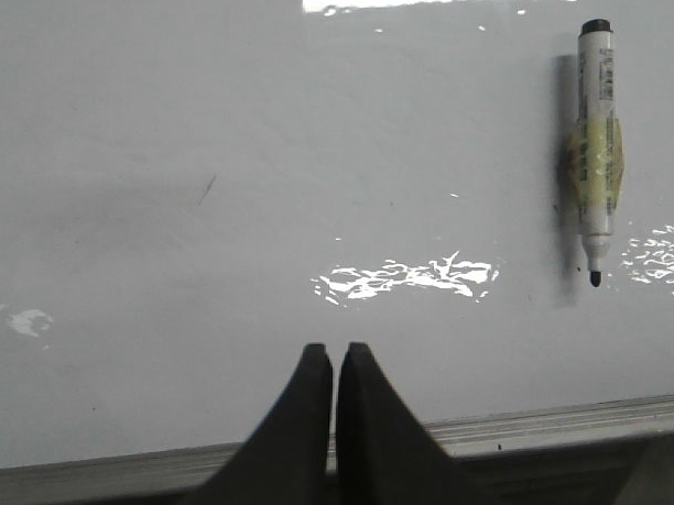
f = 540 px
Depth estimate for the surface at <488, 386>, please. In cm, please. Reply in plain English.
Measured from the camera, the surface at <488, 386> is 28.0 cm away.
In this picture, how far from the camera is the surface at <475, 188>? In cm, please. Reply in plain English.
The surface at <475, 188> lies at roughly 28.1 cm from the camera.
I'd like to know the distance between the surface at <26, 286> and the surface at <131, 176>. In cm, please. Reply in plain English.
The actual distance between the surface at <26, 286> and the surface at <131, 176> is close to 7.1 cm.
